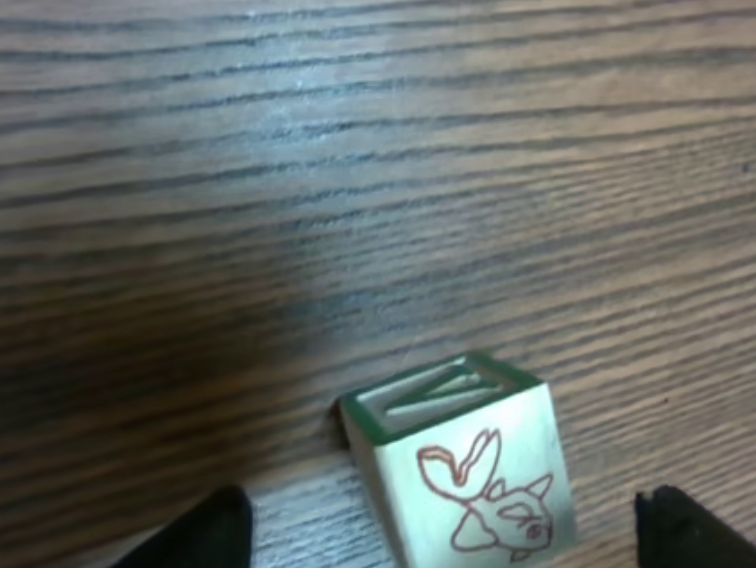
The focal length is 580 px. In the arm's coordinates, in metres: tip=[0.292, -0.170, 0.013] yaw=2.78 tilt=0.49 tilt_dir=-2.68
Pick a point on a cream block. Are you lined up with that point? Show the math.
Cream block: pixel (466, 499)
Spot straight below the gripper: (434, 517)
Gap right in the picture ≈ 0.003 m
Gap up in the picture ≈ 0.006 m
Picture right, in the arm's axes = (cos(yaw), sin(yaw)) = (cos(2.78), sin(2.78)) = (-0.935, 0.354)
Picture up, in the arm's axes = (-sin(yaw), cos(yaw)) = (-0.354, -0.935)
Move = gap right · picture right + gap up · picture up = 0.003 · (-0.935, 0.354) + 0.006 · (-0.354, -0.935) = (-0.005, -0.005) m
New position = tip + move = (0.292, -0.170) + (-0.005, -0.005) = (0.287, -0.175) m
Distance to move = √((-0.005)² + (-0.005)²) = 0.007 m
Lined up (within 0.02 m)? 0.007 < 0.02, so yes
